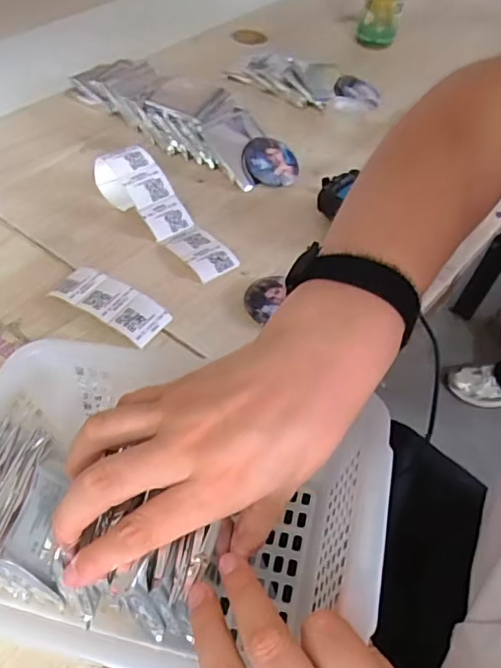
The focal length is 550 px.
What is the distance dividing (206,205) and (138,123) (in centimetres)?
18.5

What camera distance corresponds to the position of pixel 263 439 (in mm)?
274

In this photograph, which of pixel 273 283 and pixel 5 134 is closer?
pixel 273 283

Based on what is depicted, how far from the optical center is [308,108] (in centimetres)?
84.6

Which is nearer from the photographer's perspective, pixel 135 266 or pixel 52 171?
pixel 135 266

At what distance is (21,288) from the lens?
0.542 meters

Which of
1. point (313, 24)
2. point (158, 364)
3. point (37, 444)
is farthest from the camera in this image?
point (313, 24)

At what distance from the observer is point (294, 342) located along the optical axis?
0.974 feet

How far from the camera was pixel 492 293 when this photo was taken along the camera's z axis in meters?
1.671

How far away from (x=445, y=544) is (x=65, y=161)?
63.3 centimetres

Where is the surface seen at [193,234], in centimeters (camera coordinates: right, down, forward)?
(-6.6, -10.3, 62.0)

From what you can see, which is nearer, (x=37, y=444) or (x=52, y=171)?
(x=37, y=444)

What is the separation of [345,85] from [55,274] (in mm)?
551

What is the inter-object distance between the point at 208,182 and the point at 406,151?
1.229 feet

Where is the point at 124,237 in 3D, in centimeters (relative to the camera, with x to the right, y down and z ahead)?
(-14.2, -10.0, 61.6)

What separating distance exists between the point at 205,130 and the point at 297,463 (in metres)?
0.525

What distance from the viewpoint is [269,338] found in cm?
30.2

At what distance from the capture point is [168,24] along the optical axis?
1.206 metres

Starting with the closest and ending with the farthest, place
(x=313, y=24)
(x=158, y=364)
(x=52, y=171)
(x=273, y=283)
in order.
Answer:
(x=158, y=364), (x=273, y=283), (x=52, y=171), (x=313, y=24)

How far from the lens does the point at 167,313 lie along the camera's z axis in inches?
21.13

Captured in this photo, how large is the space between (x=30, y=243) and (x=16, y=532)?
368mm

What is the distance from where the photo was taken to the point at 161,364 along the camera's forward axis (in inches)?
19.62

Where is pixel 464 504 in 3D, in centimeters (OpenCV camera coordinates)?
(22.1, 18.2, 57.4)
